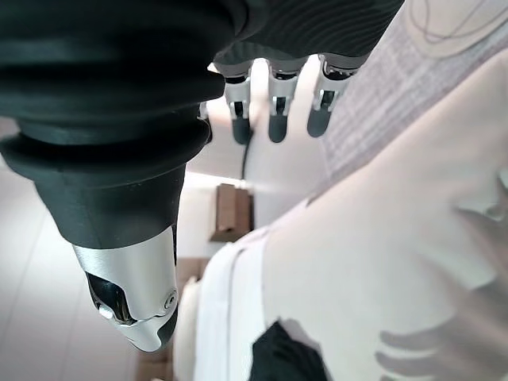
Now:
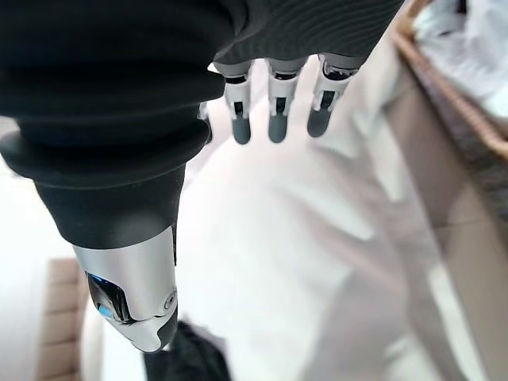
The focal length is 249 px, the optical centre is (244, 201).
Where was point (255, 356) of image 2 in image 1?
out of view
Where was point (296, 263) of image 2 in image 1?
[426, 326]
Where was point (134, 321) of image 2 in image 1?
on the gripper
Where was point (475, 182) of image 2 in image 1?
out of view
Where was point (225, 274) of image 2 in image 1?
[341, 318]
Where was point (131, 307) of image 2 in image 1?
on the gripper
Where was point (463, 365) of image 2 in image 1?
out of view
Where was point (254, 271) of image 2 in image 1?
[376, 324]
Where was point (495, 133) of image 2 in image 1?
out of view
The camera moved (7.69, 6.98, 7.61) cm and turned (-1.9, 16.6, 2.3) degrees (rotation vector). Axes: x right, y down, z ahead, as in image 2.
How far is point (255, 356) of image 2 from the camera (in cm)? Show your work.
In image 1: out of view, so can't triangulate
Estimated depth ≈ 34.2 cm
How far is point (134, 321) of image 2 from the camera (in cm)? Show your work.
In image 1: it moves with the camera, so can't triangulate
Estimated depth ≈ 7.6 cm
